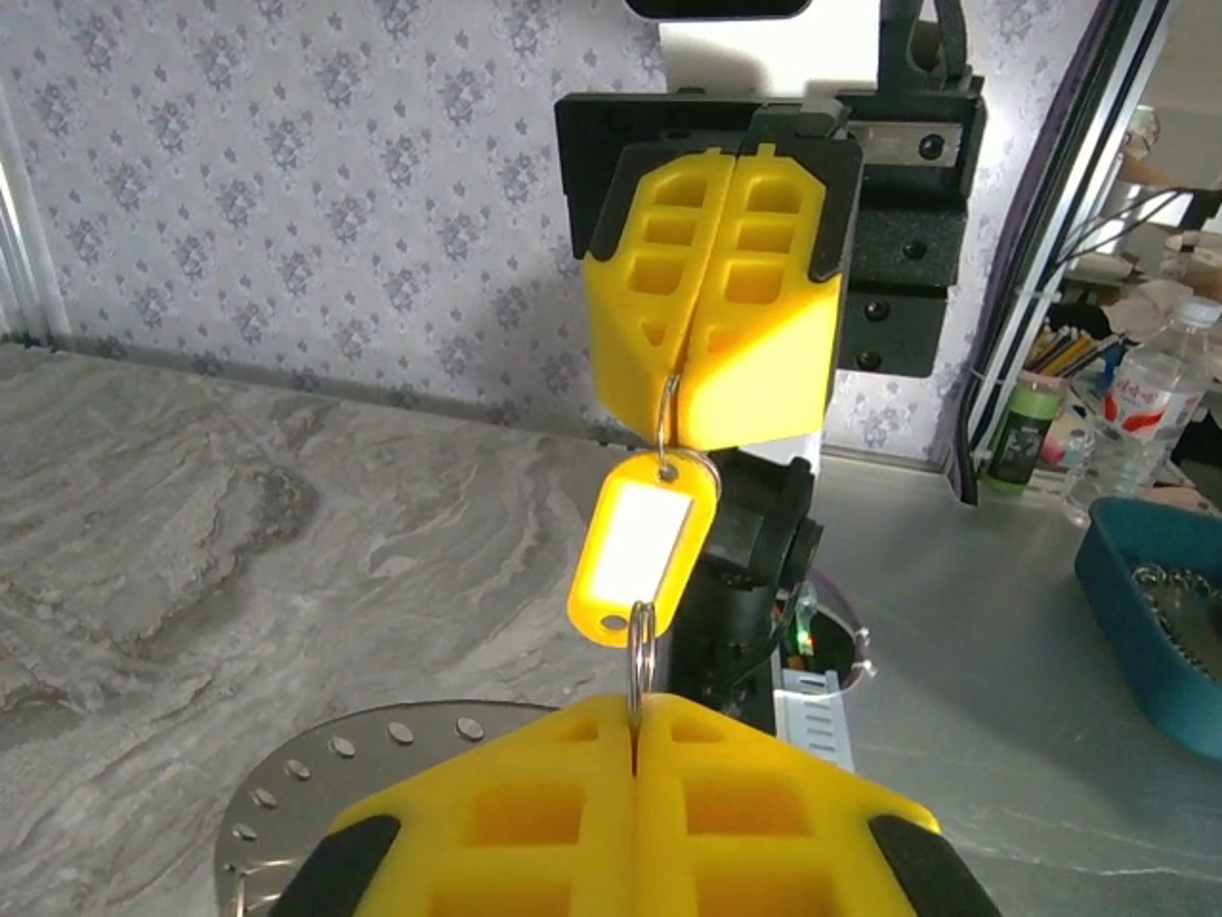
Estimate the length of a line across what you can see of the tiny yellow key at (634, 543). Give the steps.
Real span ≈ 2.0 cm
Edge pixels: (590, 529), (693, 563)
Span in pixels = sqrt((693 - 590)^2 + (563 - 529)^2) = 108 px
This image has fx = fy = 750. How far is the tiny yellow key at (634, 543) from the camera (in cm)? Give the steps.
Depth = focal length * real span / span in pixels = 750 * 2.0 / 108 = 13.9 cm
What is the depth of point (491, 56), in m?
0.663
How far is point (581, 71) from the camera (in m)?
0.661
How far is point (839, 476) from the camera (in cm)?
76.2
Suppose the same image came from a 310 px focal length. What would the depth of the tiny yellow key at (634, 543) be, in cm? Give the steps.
Depth = focal length * real span / span in pixels = 310 * 2.0 / 108 = 5.7 cm
